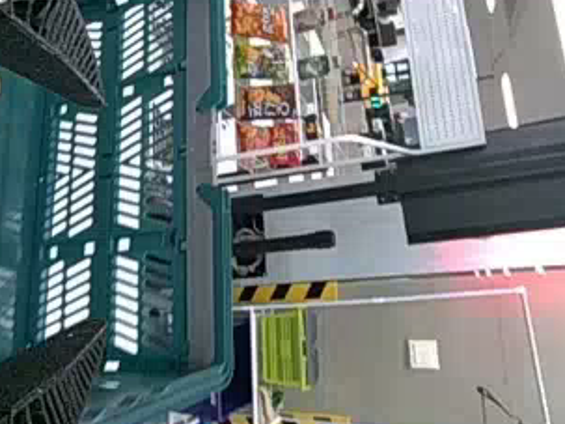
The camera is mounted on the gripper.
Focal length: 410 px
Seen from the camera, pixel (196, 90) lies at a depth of 16 in.
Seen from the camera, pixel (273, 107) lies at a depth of 59 in.
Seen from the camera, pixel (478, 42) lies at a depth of 248 in.
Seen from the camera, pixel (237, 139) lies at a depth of 58 in.
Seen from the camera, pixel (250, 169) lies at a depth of 58 in.
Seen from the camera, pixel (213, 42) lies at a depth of 16 in.
